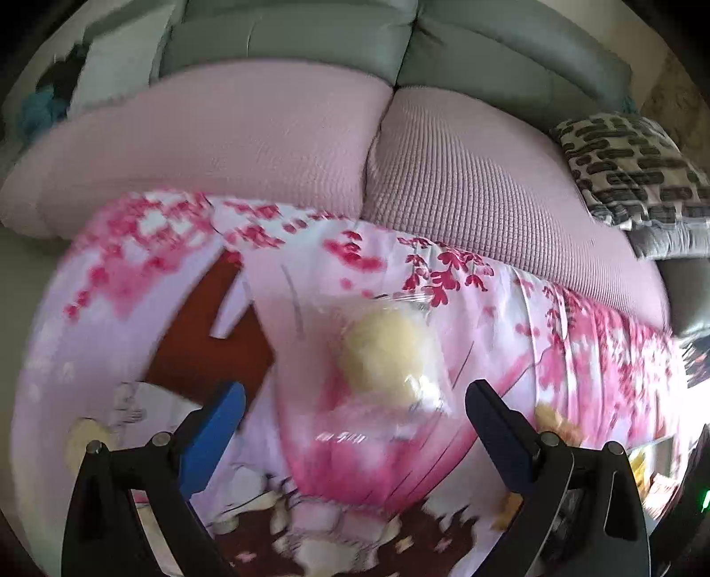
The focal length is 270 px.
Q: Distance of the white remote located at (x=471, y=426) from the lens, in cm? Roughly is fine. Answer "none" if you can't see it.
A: none
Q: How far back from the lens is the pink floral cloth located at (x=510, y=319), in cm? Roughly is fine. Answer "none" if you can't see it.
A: Maybe 21 cm.
